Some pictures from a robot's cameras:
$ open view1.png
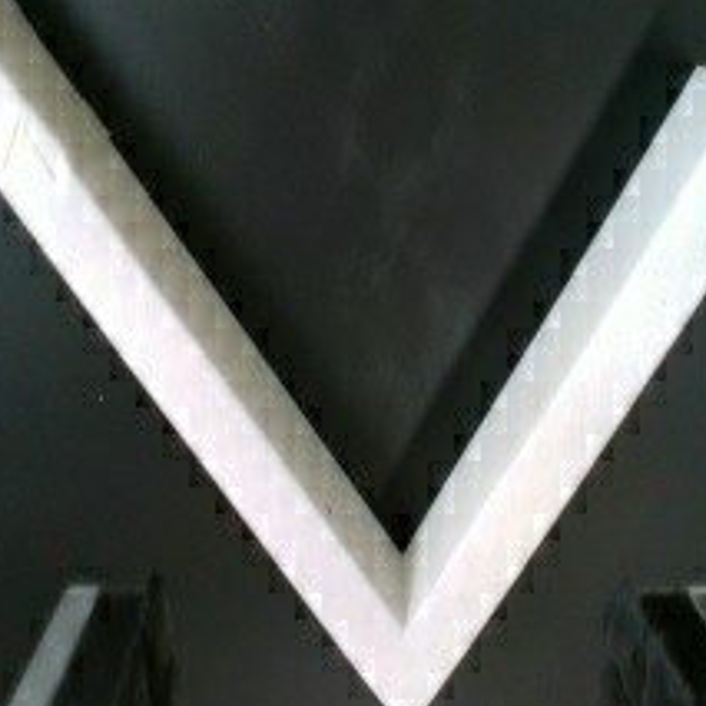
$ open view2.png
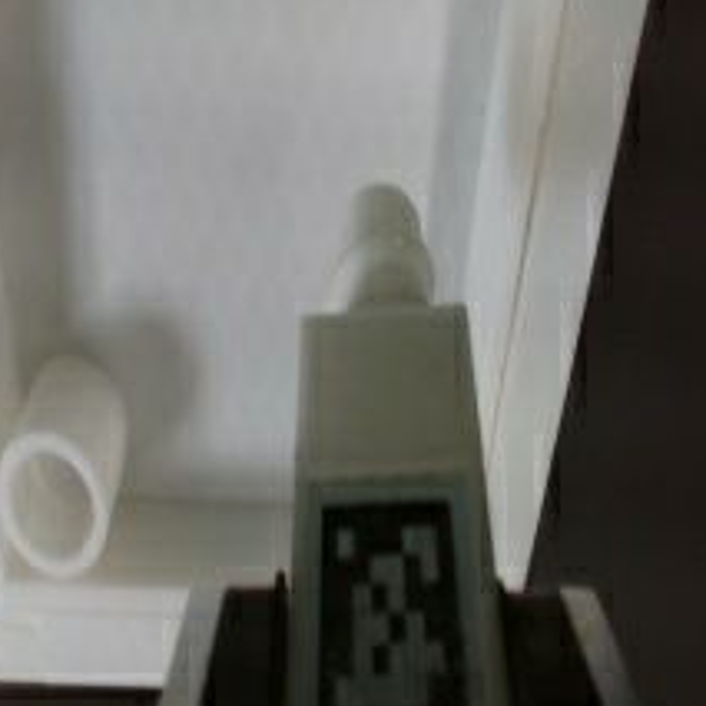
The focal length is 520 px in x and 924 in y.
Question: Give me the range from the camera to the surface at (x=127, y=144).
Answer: 6.2 in.

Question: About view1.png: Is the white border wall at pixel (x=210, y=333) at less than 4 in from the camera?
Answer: nope

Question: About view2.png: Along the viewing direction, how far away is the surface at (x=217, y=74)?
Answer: The depth is 6.1 in.

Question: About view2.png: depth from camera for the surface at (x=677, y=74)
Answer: 6.5 in.

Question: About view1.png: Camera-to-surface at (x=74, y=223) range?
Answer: It's roughly 6.9 in from the lens.

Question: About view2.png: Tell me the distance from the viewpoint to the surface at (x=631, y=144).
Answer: Its depth is about 6.7 in.

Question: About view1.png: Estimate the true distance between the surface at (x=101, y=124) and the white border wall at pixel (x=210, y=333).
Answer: I get 2.4 in.

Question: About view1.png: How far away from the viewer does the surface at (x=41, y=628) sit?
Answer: Maybe 9.5 in.

